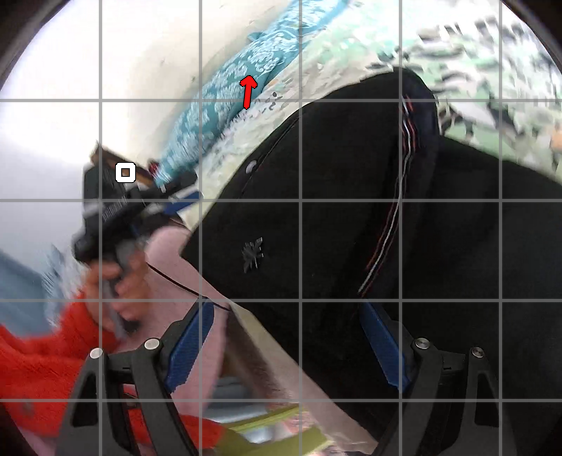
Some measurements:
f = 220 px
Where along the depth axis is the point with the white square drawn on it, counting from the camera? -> 81.5 centimeters
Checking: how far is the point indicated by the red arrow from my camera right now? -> 55.2 centimeters
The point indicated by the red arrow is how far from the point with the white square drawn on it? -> 74.1 centimeters
